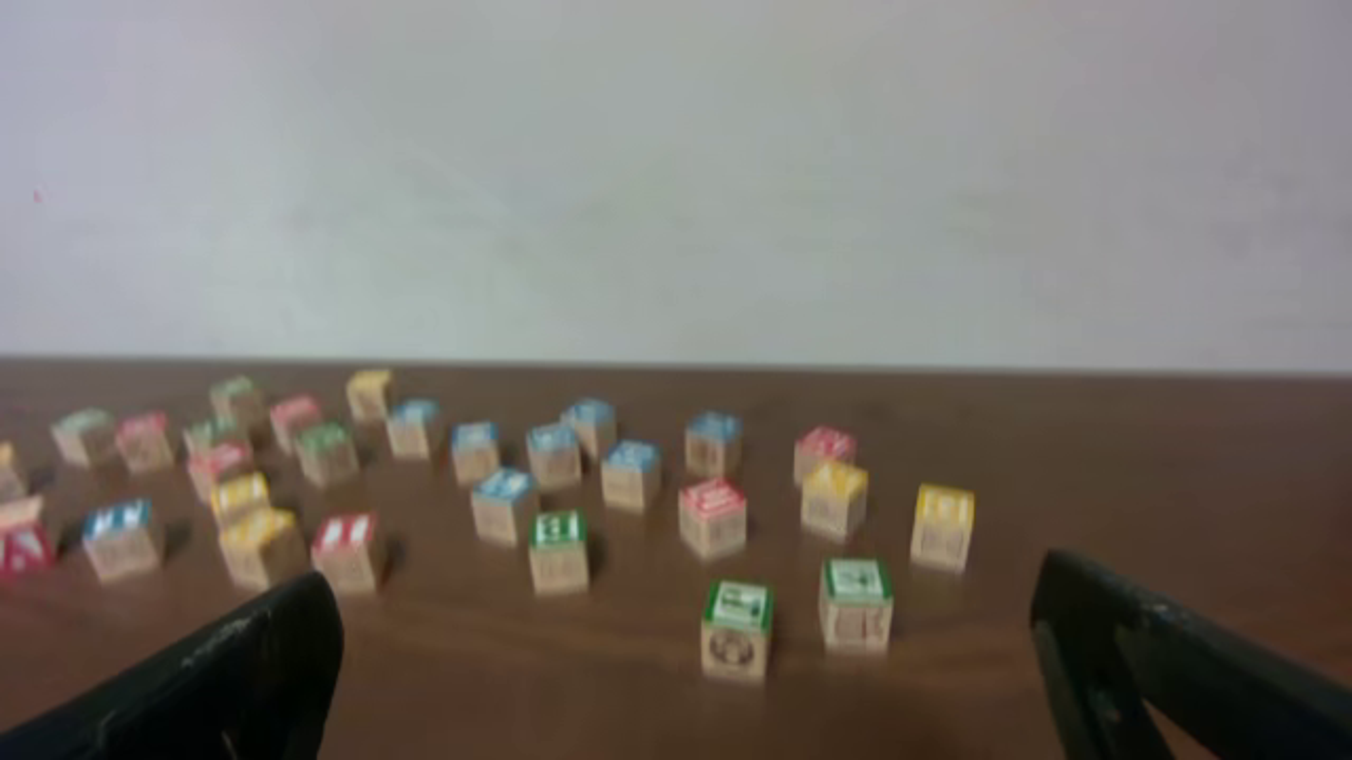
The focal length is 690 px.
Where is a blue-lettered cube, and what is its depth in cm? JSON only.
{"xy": [123, 537], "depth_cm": 39.4}
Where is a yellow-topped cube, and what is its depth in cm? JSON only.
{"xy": [945, 505], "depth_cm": 38.5}
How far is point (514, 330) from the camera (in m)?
0.656
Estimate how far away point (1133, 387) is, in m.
0.573
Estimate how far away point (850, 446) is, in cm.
44.9
